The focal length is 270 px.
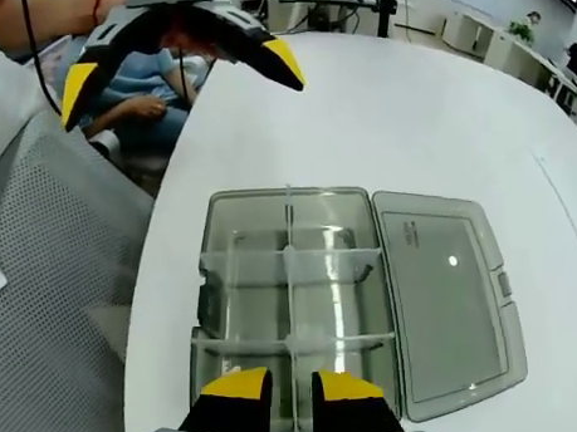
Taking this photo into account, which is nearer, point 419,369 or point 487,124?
point 419,369

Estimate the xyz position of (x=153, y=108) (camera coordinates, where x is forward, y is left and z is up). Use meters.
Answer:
(0.721, 0.421, 0.355)

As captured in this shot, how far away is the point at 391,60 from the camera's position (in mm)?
475

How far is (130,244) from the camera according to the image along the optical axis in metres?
0.23

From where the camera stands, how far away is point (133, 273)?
22.3 centimetres

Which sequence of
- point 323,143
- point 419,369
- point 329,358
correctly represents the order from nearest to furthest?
1. point 419,369
2. point 329,358
3. point 323,143

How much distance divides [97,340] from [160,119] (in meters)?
0.79

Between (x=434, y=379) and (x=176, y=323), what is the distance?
19.1 centimetres

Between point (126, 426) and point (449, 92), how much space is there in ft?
2.15

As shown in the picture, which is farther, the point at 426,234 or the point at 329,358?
the point at 426,234

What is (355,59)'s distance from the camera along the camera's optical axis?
465 millimetres

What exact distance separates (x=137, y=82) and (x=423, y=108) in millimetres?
836

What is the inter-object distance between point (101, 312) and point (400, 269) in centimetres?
24.8

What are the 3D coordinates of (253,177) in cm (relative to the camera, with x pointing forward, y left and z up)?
(26.6, 3.5, 3.9)

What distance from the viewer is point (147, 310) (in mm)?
186

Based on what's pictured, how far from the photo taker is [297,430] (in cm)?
11.2

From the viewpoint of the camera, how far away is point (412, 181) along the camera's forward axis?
0.26 m

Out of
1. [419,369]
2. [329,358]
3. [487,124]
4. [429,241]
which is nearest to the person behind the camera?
[419,369]

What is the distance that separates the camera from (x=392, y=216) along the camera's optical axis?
0.20 meters

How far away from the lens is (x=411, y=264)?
0.574 ft

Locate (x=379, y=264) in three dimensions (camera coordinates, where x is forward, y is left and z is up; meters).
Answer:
(0.165, -0.060, -0.031)

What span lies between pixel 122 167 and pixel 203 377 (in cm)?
93.8

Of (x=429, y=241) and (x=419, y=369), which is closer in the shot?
(x=419, y=369)
